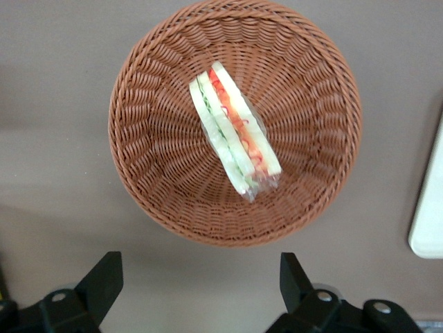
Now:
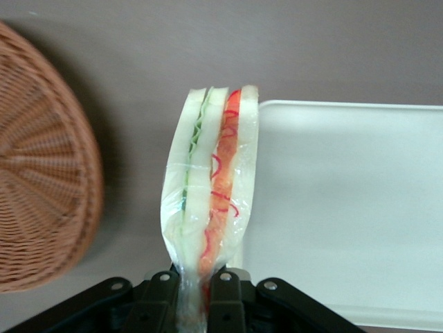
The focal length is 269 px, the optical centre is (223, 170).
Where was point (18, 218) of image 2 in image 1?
hidden
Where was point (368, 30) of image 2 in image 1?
out of view
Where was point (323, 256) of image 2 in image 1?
out of view
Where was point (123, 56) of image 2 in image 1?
[359, 46]
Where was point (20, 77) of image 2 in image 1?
[278, 66]
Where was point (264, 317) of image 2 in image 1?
on the gripper
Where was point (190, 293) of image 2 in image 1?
moved
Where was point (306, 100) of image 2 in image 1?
out of view
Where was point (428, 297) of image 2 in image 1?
out of view
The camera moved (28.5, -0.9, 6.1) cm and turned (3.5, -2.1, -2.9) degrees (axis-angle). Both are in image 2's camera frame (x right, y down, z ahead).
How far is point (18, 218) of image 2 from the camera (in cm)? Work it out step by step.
Match in image 1: hidden, so can't triangulate
Estimated depth ≈ 31.5 cm
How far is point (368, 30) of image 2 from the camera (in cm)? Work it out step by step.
Match in image 1: out of view, so can't triangulate
Estimated depth ≈ 24.7 cm
